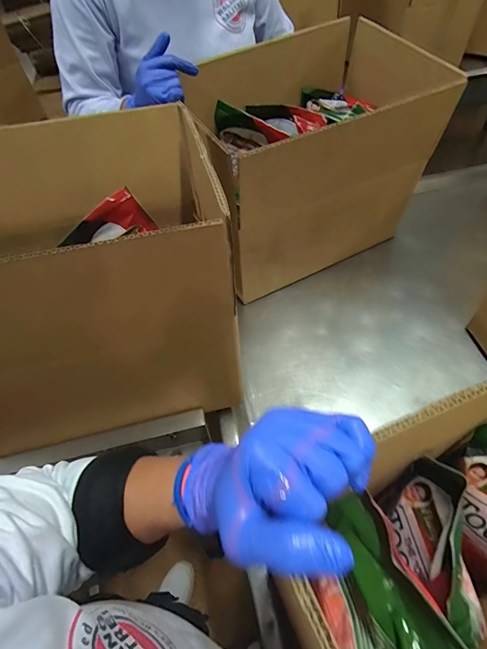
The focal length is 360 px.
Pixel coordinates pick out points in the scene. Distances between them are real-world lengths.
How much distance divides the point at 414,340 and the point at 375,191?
288 millimetres

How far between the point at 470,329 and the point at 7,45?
2026 mm

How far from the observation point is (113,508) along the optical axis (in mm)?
284

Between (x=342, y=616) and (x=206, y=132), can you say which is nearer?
(x=342, y=616)

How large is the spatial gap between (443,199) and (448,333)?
1.454ft

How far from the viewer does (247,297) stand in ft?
2.456

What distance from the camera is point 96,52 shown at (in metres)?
0.710

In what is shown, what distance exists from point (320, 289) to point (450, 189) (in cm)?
50.7

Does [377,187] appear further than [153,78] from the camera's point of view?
Yes

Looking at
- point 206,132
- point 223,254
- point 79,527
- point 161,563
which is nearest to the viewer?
point 79,527

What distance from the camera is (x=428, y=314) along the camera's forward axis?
2.334 feet

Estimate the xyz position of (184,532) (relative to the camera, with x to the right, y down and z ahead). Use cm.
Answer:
(-18.5, 65.6, 114.2)

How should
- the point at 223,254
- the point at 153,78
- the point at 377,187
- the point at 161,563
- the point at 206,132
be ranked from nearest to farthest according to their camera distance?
the point at 223,254 → the point at 206,132 → the point at 153,78 → the point at 377,187 → the point at 161,563

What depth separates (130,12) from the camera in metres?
0.686

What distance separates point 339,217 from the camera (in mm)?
687

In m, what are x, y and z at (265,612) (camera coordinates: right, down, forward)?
(0.026, 0.349, 0.439)

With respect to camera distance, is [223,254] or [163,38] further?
[163,38]

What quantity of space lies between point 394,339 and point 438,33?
1180mm

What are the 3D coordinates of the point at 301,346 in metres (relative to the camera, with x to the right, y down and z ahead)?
(0.111, 0.041, 0.687)

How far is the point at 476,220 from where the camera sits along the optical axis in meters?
0.878

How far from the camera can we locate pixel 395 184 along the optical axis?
693 mm

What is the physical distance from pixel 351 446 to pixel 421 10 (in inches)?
58.66

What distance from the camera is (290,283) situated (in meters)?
0.780
